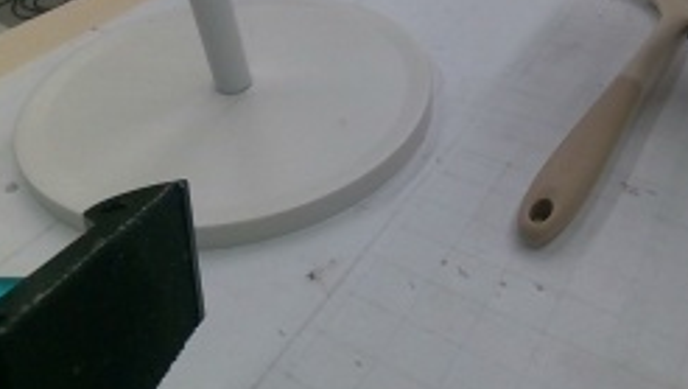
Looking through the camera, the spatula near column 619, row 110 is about 28.4 centimetres away.
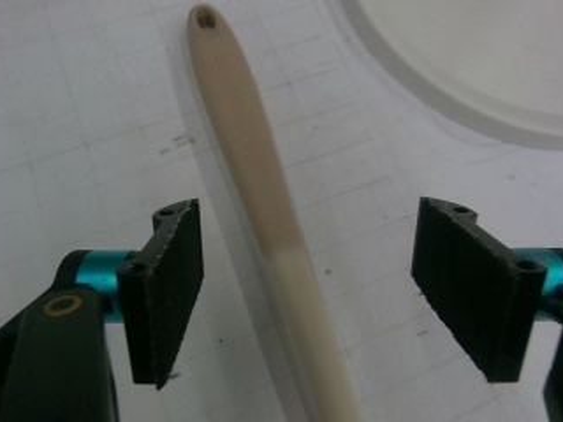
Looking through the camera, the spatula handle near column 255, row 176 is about 14.8 centimetres away.
